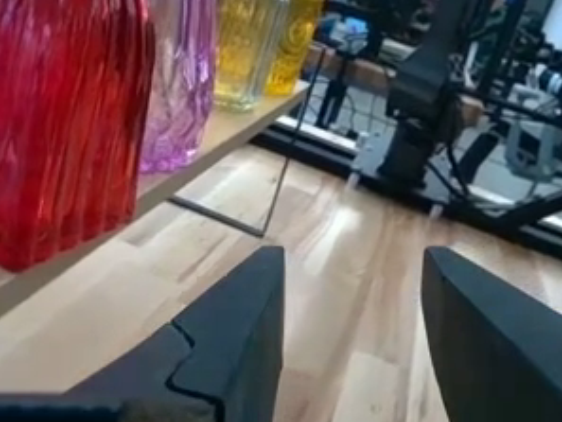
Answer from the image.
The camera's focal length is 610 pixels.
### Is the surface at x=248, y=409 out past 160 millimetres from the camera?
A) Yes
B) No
B

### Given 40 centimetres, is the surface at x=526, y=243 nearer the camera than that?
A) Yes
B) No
B

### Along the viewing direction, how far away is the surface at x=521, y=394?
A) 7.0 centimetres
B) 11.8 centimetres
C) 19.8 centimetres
A

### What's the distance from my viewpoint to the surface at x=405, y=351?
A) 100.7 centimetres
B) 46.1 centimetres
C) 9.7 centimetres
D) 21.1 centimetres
B

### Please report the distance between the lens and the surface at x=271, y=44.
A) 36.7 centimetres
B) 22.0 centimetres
A

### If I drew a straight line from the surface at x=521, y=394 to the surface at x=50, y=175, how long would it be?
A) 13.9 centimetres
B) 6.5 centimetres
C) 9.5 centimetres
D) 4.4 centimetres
A

